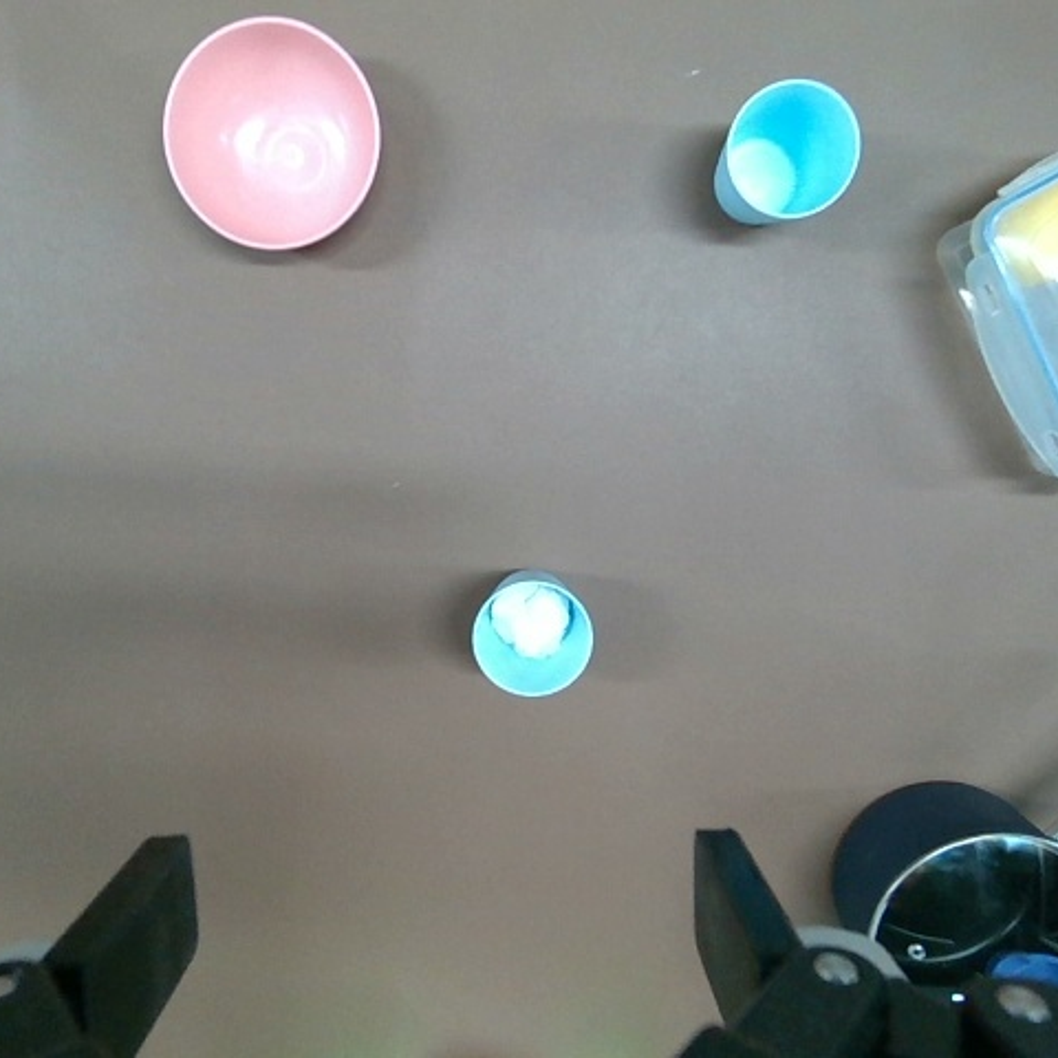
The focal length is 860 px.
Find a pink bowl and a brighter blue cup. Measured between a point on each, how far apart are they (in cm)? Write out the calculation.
Pink bowl: at (270, 109), depth: about 55.2 cm
Brighter blue cup: at (790, 155), depth: about 55.3 cm
Difference in the image plane: about 34.0 cm
Depth difference = 55.3 - 55.2 = 0.1 cm
Straight-line distance = sqrt(difference in the image plane^2 + depth difference^2) = sqrt(34.0^2 + 0.1^2) = 34.0 cm
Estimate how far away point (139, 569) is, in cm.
62.6
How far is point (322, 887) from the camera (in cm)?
67.2
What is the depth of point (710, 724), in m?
0.637
